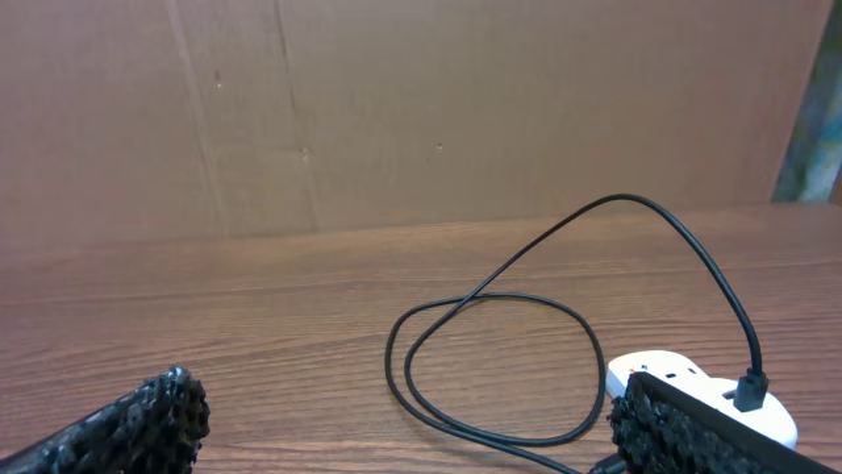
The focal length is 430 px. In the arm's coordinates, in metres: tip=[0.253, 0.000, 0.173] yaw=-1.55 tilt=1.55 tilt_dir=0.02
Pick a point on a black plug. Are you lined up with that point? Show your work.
Black plug: pixel (753, 386)
Going straight down, the gripper lands: below the image
Error right in the image ≈ 0.175 m
Error up in the image ≈ 0.101 m
Image right, in the arm's axes = (cos(yaw), sin(yaw)) = (cos(-1.55), sin(-1.55)) = (0.021, -1.000)
Image up, in the arm's axes = (-sin(yaw), cos(yaw)) = (1.000, 0.021)
Move = error right * image right + error up * image up = 0.175 * (0.021, -1.000) + 0.101 * (1.000, 0.021) = (0.105, -0.173) m
Target = tip + move = (0.253, 0.000) + (0.105, -0.173) = (0.358, -0.173) m
Length of the move = sqrt(0.105^2 + (-0.173)^2) = 0.202 m
Lined up (within 0.02 m)? 0.202 >= 0.02, so no
